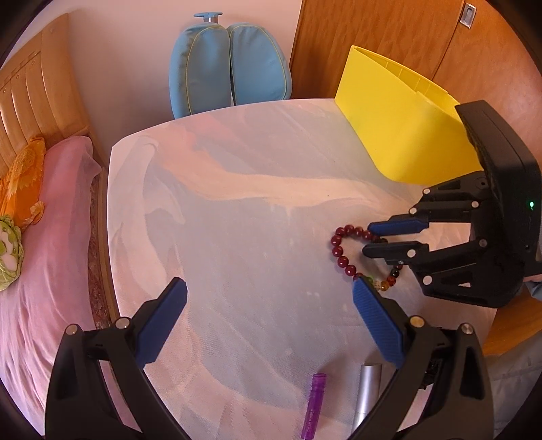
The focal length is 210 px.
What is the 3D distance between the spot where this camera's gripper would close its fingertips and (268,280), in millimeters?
28

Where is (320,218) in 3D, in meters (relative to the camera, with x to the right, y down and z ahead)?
(0.048, -0.004, 0.191)

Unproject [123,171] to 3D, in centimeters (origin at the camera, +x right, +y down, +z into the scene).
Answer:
(-16.9, -5.9, 19.2)

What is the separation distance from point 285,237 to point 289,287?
0.144 ft

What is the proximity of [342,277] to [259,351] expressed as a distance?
9.0 cm

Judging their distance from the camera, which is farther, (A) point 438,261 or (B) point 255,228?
(B) point 255,228

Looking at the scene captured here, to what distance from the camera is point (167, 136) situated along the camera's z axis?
226 millimetres

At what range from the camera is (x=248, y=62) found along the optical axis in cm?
53.6

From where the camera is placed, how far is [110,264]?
142 millimetres

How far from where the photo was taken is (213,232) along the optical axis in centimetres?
17.0

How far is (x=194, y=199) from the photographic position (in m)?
0.184

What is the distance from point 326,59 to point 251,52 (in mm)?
412

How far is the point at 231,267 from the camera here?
0.158m

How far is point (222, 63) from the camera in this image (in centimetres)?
49.5

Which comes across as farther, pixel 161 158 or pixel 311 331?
pixel 161 158

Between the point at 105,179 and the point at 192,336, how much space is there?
973 mm

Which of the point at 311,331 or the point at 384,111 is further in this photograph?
the point at 384,111

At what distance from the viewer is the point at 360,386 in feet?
0.359

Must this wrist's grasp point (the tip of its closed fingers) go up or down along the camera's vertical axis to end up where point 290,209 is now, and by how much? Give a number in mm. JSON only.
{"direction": "up", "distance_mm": 47}

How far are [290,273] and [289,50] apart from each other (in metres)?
1.181

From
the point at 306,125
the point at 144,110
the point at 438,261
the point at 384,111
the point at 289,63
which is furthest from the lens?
the point at 289,63

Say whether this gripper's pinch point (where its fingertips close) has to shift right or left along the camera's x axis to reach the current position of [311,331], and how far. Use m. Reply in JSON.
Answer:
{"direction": "right", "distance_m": 0.032}

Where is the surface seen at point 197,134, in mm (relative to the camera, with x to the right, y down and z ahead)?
(-90, -110, 233)

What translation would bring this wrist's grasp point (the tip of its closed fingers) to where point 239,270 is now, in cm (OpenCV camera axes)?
(-2.3, 0.3, 2.7)

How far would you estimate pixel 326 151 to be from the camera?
24.4 cm

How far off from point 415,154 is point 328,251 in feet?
0.526

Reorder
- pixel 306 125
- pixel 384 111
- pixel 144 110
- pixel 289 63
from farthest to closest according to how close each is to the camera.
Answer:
pixel 289 63 → pixel 144 110 → pixel 306 125 → pixel 384 111
